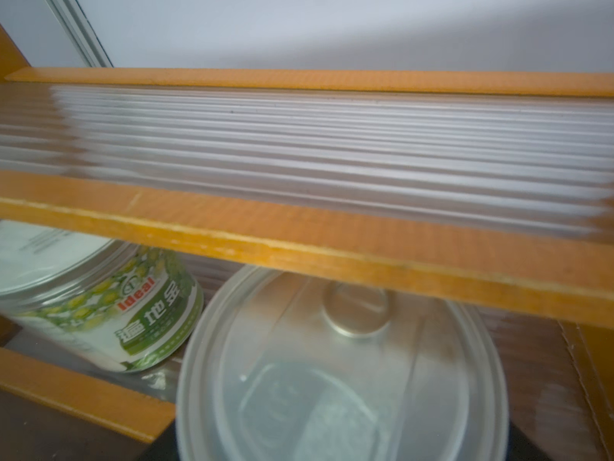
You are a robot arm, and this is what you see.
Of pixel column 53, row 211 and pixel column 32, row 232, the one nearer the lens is pixel column 53, row 211.
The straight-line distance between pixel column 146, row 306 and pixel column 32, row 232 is 64 mm.
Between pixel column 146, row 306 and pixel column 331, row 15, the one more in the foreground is pixel column 146, row 306.
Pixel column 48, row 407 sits 200 mm from the camera.
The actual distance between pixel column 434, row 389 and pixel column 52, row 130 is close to 194 mm.
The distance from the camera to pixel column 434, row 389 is 66 mm.
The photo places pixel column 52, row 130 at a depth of 139 mm.
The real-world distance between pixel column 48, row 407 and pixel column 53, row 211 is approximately 204 mm.
